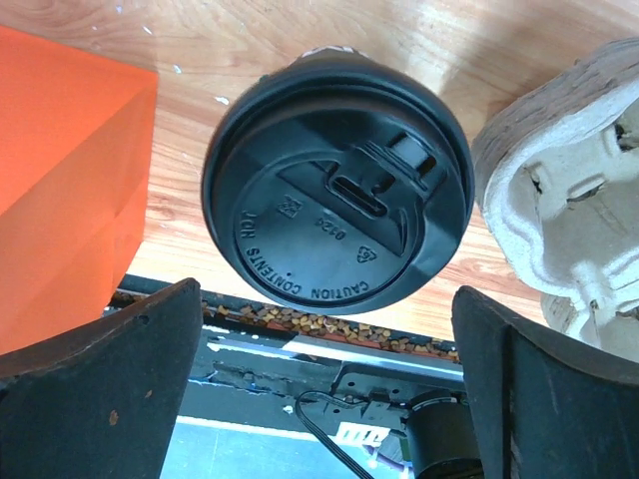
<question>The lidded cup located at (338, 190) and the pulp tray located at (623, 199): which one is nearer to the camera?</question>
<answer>The lidded cup.</answer>
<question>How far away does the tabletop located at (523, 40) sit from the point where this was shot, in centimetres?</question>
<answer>21.1 centimeters.</answer>
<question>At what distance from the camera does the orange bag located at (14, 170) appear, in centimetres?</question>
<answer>12.9 centimeters.</answer>
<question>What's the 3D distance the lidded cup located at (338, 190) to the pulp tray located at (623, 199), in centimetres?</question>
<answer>17.5 centimeters.</answer>
